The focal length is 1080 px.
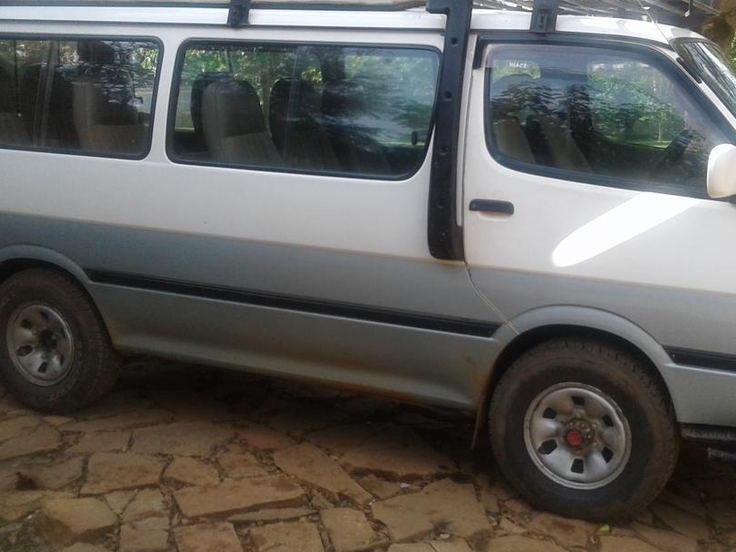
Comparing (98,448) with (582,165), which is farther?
(98,448)

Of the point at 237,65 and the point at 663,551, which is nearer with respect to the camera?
the point at 663,551

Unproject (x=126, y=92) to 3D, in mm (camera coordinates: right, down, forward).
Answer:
(-1193, -910, 5381)

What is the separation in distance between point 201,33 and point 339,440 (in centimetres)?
208

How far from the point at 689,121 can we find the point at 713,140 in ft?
0.44

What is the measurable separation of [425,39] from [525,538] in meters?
2.13

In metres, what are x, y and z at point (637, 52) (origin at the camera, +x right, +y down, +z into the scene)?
(1.09, -0.91, 4.32)

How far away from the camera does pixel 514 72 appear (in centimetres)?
453

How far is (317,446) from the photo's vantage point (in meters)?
5.31

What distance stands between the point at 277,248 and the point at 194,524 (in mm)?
1256

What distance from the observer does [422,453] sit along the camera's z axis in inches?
207

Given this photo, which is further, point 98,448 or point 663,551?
point 98,448

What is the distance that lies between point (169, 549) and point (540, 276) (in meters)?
1.81

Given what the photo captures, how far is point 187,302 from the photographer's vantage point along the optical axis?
5.21m

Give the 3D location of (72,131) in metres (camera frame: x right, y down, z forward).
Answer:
(-1.48, -0.73, 5.49)

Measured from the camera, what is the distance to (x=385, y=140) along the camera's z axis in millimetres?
4759

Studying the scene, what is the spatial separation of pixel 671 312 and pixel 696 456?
142 centimetres

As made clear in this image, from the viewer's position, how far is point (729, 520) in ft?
15.2

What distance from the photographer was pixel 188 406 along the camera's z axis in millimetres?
5929

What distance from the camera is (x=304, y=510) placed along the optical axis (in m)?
4.61

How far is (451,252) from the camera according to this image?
4504mm
